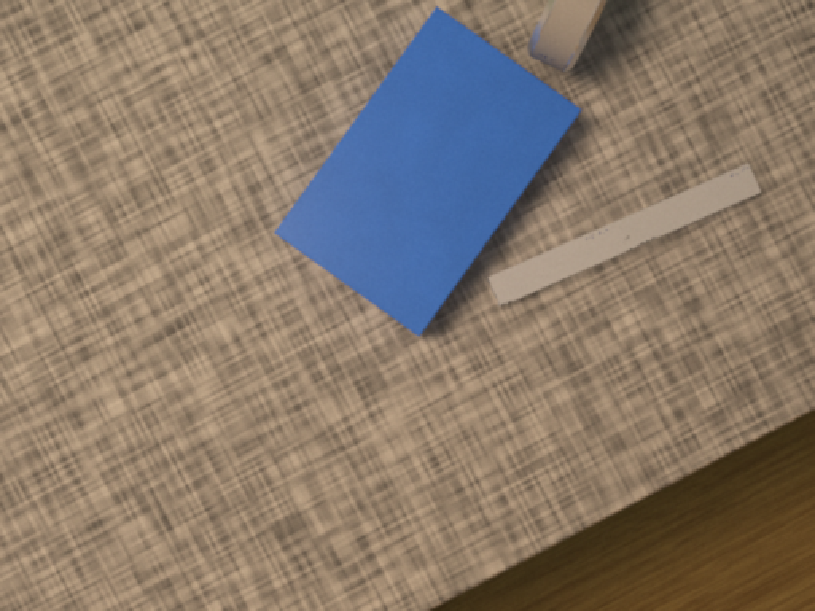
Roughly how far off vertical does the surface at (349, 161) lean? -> 90°.
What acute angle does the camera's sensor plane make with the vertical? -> 89°.
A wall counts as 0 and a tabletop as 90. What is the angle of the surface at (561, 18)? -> 55°.
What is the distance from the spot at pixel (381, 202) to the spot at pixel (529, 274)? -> 121mm.
